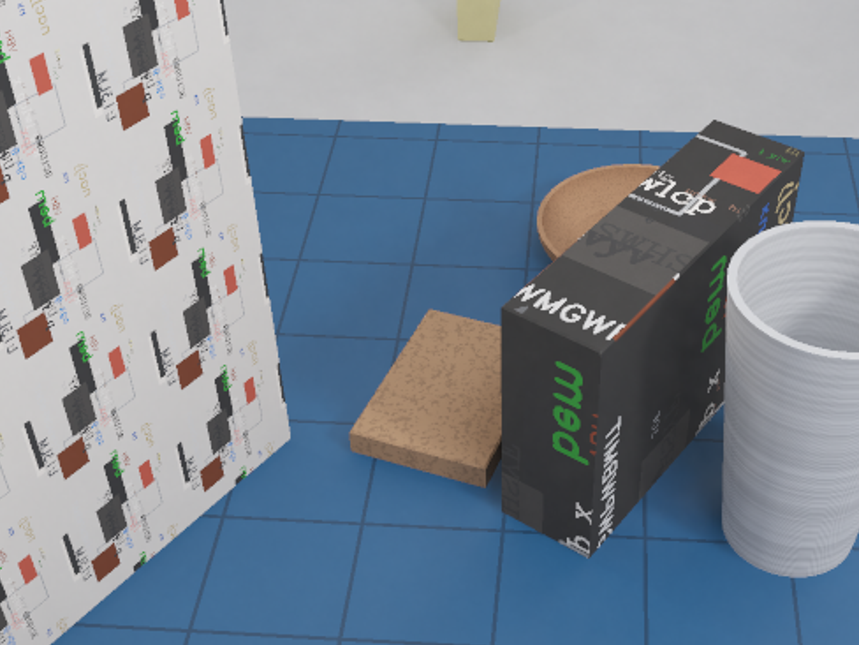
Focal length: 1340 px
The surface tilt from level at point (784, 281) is 85°.
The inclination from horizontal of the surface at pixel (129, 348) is 90°.
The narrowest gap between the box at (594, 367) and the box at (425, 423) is 1.2cm.
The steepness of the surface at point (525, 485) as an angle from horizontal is 90°.
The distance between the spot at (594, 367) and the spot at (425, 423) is 11.3cm.
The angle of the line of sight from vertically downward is 50°.
